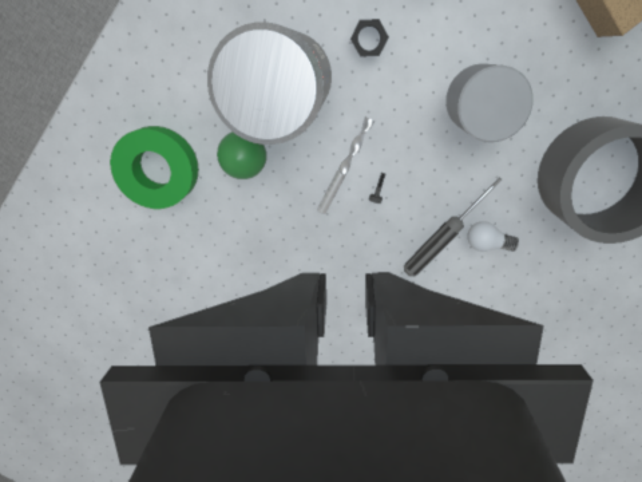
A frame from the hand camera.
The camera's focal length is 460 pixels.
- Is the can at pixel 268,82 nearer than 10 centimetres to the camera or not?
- no
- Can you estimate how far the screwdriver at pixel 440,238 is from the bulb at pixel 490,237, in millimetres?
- 42 millimetres
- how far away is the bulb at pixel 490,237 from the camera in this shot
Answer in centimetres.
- 38.6 centimetres
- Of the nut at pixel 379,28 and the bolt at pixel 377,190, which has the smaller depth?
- the nut
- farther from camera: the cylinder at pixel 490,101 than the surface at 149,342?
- no
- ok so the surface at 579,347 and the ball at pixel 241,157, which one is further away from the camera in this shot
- the surface at 579,347
